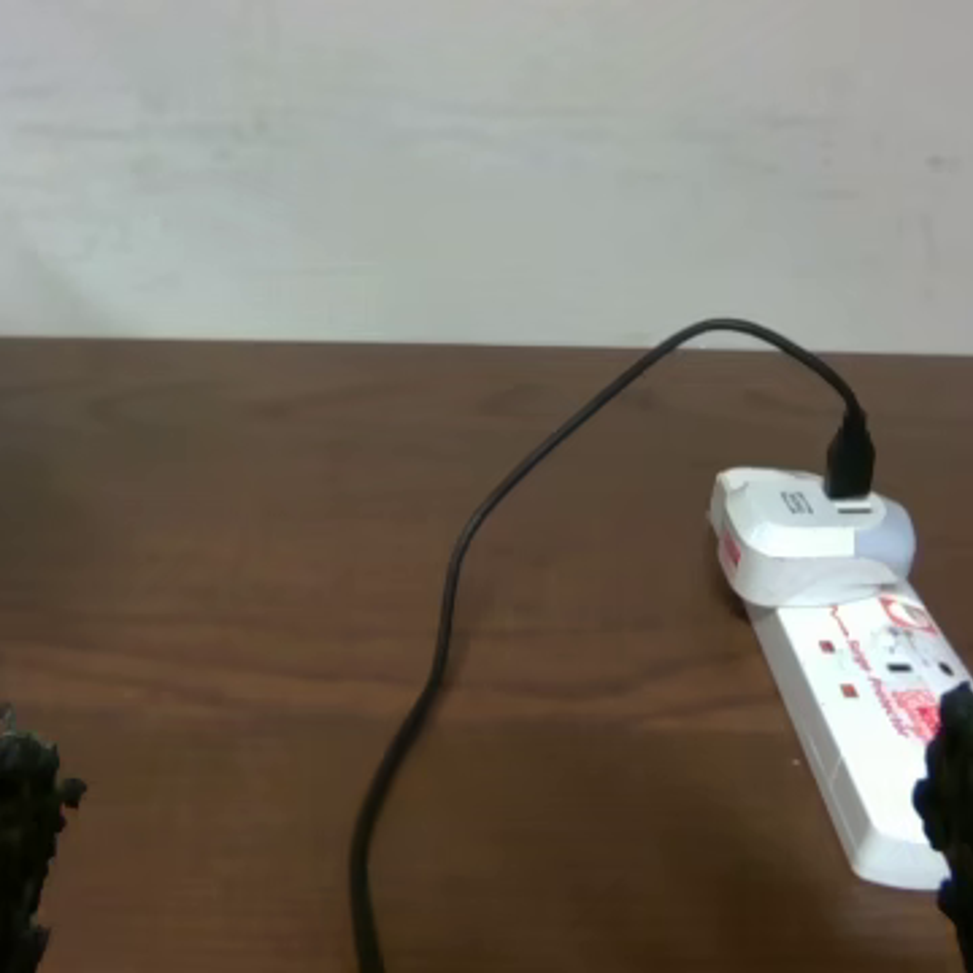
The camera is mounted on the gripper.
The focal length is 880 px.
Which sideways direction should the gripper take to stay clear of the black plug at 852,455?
left
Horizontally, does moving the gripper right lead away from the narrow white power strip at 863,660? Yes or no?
No
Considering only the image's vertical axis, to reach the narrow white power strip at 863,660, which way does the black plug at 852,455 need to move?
down
